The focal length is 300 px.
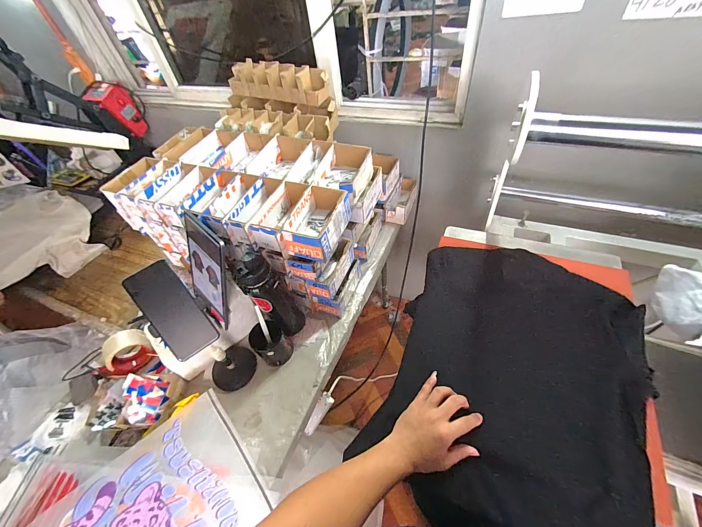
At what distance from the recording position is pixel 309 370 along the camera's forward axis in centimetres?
72.5

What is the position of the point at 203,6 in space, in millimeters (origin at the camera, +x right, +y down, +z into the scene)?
(-757, -1313, 1530)

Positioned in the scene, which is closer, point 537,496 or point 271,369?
point 537,496

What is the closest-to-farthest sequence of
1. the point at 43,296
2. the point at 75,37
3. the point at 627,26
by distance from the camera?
the point at 627,26 < the point at 43,296 < the point at 75,37

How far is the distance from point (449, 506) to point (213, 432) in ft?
1.511

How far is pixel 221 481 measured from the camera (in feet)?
1.831

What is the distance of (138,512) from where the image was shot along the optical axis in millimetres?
518

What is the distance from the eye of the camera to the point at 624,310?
22.68 inches

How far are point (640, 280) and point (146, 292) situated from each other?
4.030 ft

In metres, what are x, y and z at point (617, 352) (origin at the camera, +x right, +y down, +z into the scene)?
(0.472, 0.157, 0.530)

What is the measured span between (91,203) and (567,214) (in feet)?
5.756

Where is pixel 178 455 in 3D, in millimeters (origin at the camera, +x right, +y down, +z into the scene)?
(-334, 371, 578)

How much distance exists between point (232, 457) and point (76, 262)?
3.493 ft

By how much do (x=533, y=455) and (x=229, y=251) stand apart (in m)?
0.750

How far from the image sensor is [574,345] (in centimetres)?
55.0

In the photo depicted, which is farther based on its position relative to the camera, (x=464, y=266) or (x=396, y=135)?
(x=396, y=135)

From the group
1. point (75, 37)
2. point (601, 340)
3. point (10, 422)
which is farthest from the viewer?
point (75, 37)

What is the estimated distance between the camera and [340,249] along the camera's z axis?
79.4cm

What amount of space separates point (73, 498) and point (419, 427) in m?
0.646

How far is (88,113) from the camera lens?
4.179 feet

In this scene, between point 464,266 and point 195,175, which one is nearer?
point 464,266

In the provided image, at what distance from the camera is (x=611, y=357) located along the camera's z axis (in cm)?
52.6

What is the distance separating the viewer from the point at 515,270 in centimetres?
66.2
